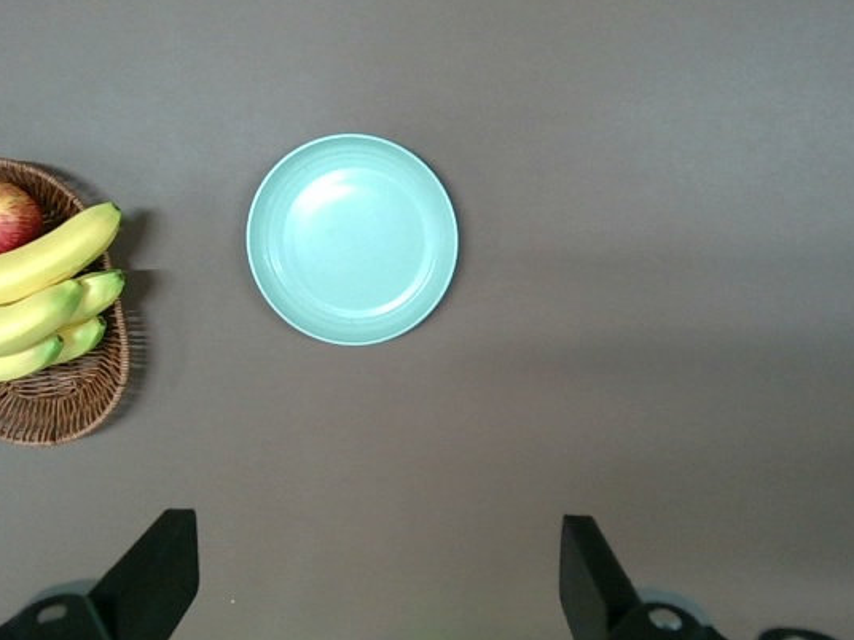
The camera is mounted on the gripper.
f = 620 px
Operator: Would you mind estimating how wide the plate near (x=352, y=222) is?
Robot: 199 mm
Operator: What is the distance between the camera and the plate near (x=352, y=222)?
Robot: 597 mm
